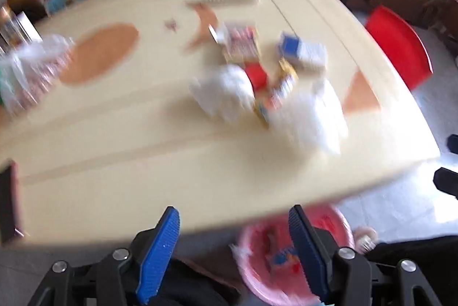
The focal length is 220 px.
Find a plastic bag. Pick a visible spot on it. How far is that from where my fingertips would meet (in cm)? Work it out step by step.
Where the fingertips would meet: at (235, 214), depth ~ 13.1 cm
Plastic bag: at (311, 118), depth ~ 26.5 cm
Forward = object depth - fingertip depth = 26.5 - 13.1 = 13.4 cm
Right of the fingertips ~ 9.4 cm
Down from the fingertips ~ -8.0 cm
Straight-line distance = sqrt(forward**2 + right**2 + down**2) = sqrt(13.4**2 + 9.4**2 + (-8.0)**2) = 18.2 cm
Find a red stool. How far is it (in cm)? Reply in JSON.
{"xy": [400, 42], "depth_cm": 46.8}
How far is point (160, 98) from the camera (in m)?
0.338
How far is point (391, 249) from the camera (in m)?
0.449
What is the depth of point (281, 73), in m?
0.331
